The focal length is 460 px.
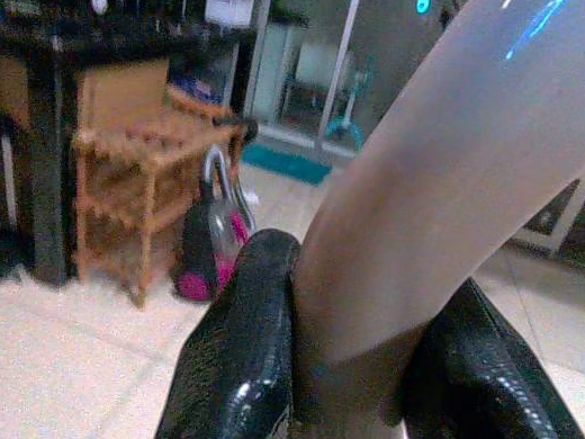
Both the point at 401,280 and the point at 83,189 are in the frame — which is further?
the point at 83,189

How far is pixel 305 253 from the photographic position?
68mm

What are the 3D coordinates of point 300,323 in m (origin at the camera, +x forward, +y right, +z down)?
(0.068, 0.001, 0.015)

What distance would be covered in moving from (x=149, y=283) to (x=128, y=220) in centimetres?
18.2

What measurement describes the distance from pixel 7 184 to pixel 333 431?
1361 millimetres

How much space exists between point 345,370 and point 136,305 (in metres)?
1.25

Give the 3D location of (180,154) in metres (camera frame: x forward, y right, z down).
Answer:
(1.139, -0.280, -0.163)

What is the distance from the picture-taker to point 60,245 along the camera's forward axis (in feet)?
3.80

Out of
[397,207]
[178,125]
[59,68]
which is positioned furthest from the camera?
[178,125]

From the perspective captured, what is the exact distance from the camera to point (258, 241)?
83 mm

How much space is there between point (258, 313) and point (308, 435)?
28 millimetres

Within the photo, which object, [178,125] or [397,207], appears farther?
[178,125]

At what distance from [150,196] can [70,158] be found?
0.703 ft

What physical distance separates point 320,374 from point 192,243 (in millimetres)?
1201

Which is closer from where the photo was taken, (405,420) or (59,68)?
(405,420)

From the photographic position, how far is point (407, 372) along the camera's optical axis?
6.8cm

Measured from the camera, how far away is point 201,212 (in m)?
1.23

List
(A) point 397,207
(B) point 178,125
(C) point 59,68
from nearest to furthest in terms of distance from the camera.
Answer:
(A) point 397,207 < (C) point 59,68 < (B) point 178,125

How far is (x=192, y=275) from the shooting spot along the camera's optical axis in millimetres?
1253

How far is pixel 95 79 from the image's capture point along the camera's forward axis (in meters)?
1.11

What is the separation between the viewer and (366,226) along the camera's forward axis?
0.192 ft

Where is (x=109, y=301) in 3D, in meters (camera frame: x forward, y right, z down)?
(1.223, -0.487, 0.216)

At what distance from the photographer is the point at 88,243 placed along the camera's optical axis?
4.108 feet
